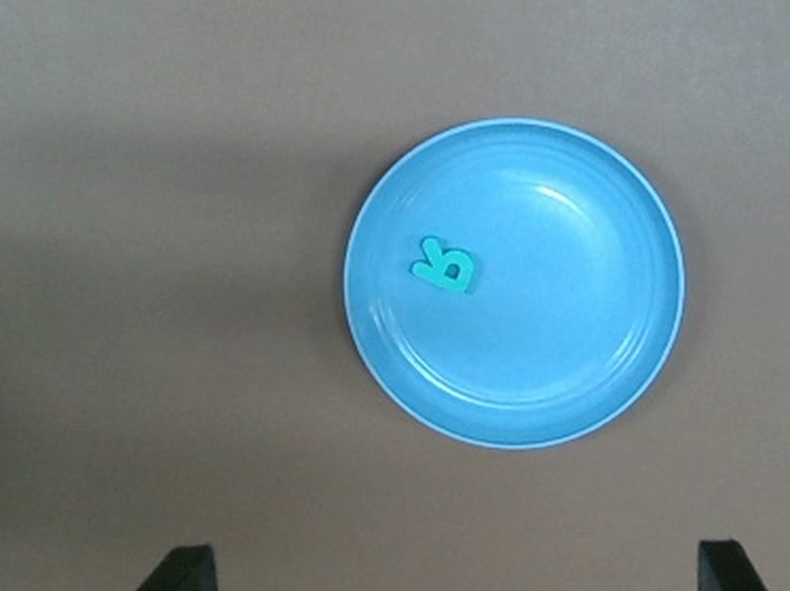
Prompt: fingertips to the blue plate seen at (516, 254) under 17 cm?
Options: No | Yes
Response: No

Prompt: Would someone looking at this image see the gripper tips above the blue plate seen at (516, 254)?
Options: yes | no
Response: no

